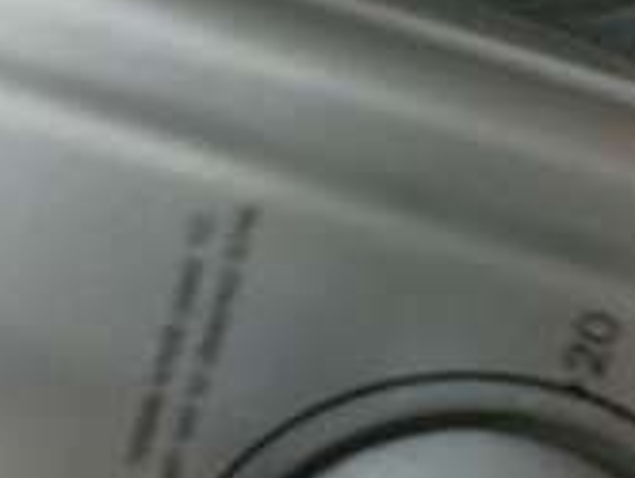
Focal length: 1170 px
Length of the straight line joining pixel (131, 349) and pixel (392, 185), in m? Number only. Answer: 0.020
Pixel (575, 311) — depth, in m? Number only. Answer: 0.074
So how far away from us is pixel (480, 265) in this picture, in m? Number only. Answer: 0.074
